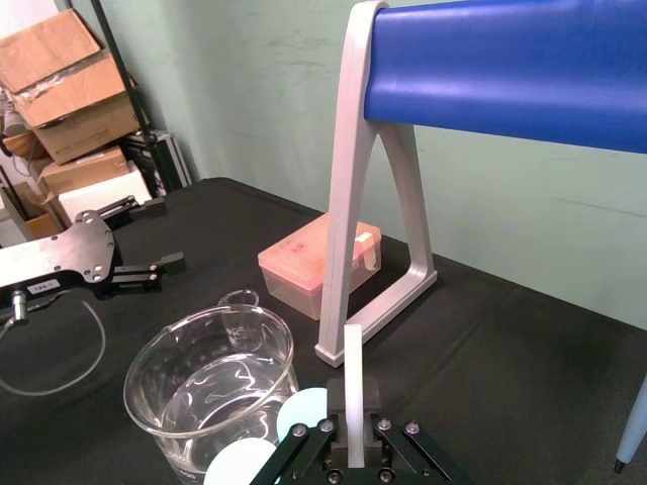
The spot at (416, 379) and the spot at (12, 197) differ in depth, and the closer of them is the spot at (416, 379).
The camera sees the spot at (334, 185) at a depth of 30.4 centimeters.
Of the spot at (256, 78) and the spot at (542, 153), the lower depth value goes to the spot at (542, 153).
